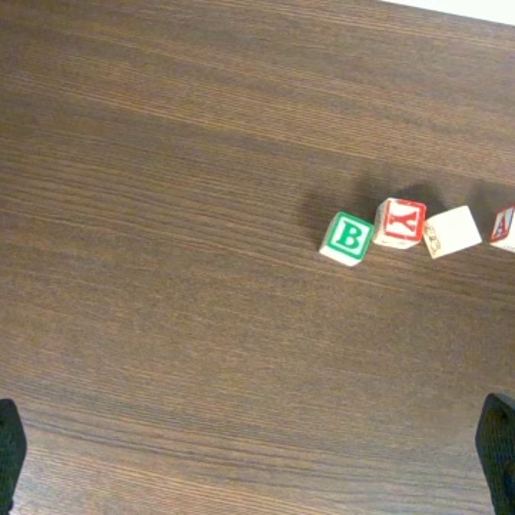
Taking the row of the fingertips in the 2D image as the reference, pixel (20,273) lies above it.
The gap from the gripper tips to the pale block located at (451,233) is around 12 inches.
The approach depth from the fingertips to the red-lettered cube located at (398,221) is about 10 inches.
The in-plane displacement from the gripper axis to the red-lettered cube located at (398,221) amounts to 4 inches to the right and 2 inches down.
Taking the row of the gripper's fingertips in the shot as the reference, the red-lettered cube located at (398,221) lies above it.
